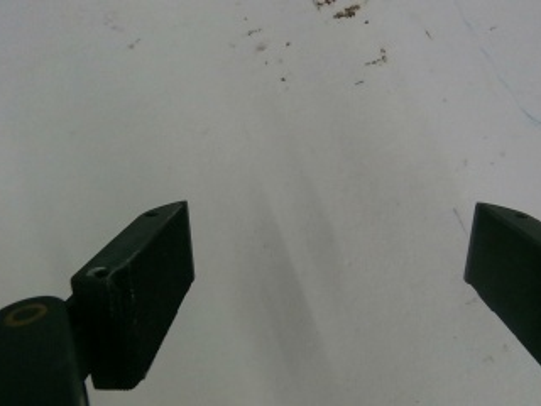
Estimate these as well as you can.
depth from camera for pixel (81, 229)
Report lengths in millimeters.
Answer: 183 mm
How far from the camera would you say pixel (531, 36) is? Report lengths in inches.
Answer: 7.9 in
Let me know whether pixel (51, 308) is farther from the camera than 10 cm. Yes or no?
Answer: no
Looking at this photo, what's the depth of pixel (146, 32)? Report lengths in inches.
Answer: 8.0 in
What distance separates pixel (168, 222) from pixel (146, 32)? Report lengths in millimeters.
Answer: 157 mm
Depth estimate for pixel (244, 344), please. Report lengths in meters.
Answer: 0.172 m
